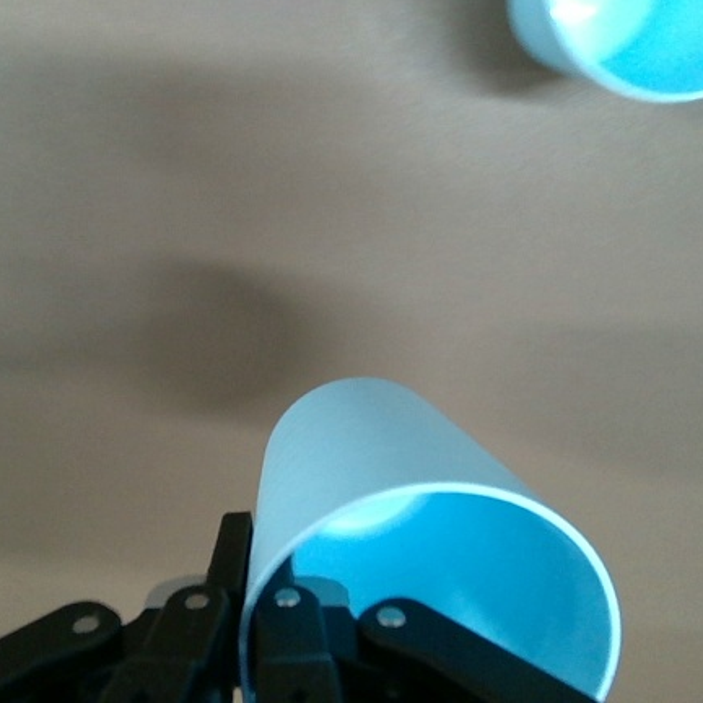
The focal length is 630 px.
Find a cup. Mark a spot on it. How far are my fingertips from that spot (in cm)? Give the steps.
Where the fingertips would meet: at (258, 544), depth ≈ 16.4 cm
Cup: at (503, 555), depth ≈ 16.6 cm
Ahead = object depth - fingertip depth = 16.6 - 16.4 = 0.2 cm
Right of the fingertips ≈ 6.5 cm
Down from the fingertips ≈ 0.4 cm
Total distance = √(ahead² + right² + down²) = √(0.2² + 6.5² + 0.4²) = 6.5 cm
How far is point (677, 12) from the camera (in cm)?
21.6
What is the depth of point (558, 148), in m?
0.259
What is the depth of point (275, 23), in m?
0.250
